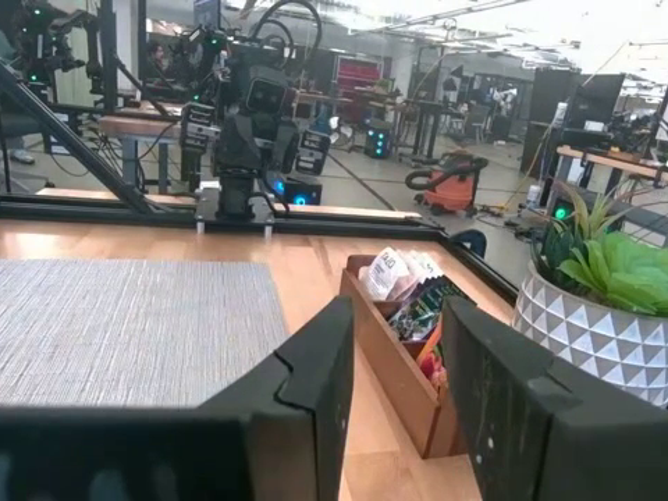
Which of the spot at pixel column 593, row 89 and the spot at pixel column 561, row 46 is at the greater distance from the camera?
the spot at pixel column 561, row 46
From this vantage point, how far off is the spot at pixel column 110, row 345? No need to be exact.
41cm
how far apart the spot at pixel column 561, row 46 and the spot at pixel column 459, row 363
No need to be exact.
506cm
